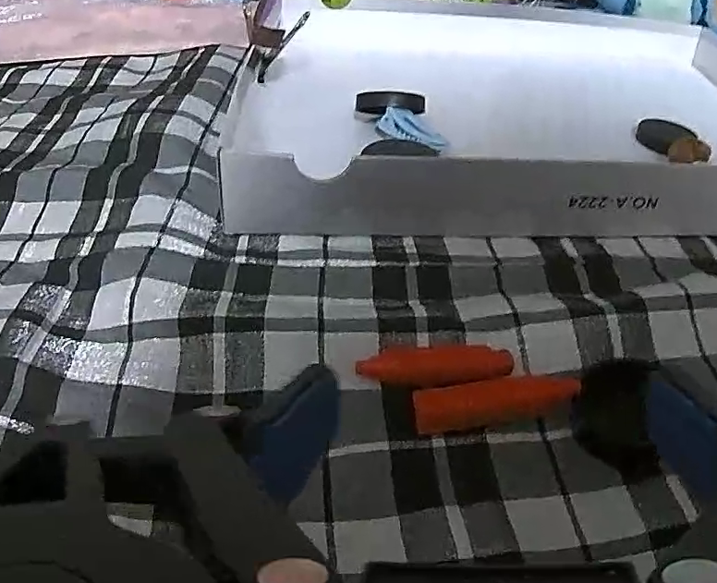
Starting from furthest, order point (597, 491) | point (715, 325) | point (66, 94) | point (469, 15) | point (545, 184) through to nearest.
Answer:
point (469, 15), point (66, 94), point (545, 184), point (715, 325), point (597, 491)

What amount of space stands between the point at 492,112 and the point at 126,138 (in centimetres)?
18.3

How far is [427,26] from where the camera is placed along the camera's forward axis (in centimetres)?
41.8

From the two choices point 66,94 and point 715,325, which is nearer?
point 715,325

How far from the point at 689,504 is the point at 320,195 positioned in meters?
0.157

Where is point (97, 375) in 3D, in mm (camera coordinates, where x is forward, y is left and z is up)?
(194, 78, -26)

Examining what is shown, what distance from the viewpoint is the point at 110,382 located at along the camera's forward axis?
0.193 metres

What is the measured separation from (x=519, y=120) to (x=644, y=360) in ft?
0.571

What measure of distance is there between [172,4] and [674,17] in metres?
0.373

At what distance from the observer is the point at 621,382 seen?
0.188m

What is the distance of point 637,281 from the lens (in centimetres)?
23.4

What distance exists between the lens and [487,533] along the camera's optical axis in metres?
0.159

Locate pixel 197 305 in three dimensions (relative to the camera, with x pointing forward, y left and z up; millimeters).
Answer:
(214, 51, -5)

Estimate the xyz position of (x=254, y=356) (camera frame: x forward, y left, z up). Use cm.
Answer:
(20.1, 3.1, -1.9)

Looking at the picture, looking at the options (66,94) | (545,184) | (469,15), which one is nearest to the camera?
(545,184)

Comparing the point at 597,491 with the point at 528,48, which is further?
the point at 528,48

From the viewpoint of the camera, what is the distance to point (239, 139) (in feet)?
0.909

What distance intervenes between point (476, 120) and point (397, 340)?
0.549 feet

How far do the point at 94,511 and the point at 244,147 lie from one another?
0.222 meters

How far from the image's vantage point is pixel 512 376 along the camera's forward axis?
0.201 metres

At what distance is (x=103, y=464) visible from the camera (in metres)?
0.089

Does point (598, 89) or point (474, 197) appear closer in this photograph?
point (474, 197)

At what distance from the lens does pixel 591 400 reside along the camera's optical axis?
0.612ft
